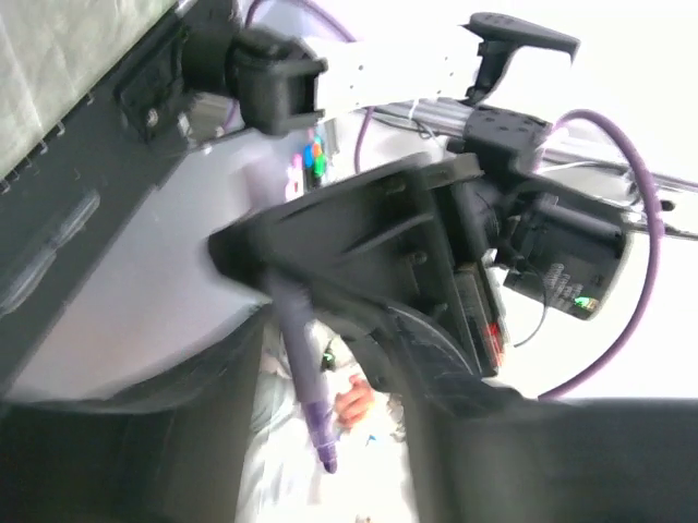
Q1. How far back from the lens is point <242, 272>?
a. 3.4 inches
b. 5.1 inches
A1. b. 5.1 inches

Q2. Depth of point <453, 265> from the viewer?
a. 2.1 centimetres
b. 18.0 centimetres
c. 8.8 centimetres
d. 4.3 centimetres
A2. b. 18.0 centimetres

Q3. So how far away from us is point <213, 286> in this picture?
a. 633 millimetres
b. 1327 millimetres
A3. a. 633 millimetres

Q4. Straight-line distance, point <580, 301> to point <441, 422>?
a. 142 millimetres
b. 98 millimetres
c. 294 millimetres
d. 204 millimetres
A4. d. 204 millimetres

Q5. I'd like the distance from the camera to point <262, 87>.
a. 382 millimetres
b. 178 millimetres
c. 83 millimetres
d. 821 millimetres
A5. a. 382 millimetres

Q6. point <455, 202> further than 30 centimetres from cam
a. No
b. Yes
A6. a. No

